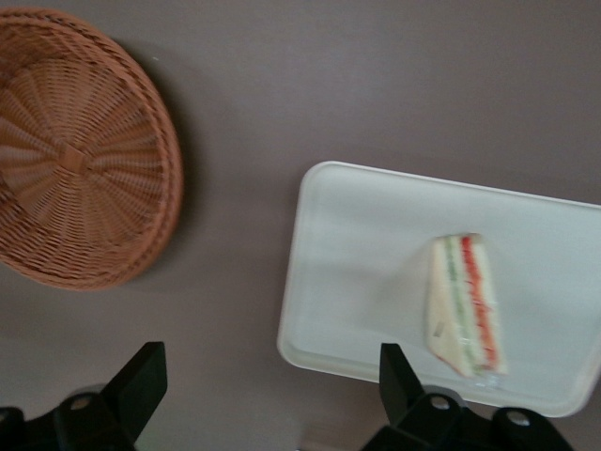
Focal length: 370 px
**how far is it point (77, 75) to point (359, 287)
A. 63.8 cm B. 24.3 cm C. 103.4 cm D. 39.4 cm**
D

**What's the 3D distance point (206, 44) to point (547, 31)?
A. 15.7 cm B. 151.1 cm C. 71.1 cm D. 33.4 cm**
D

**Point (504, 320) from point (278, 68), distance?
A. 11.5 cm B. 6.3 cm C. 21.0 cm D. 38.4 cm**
D

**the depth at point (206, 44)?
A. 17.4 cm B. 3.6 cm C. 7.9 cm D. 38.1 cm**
D

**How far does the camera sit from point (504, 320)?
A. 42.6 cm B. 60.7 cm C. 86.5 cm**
A

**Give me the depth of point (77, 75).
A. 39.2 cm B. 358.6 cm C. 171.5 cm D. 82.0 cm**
A

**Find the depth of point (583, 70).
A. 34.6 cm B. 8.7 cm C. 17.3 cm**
A

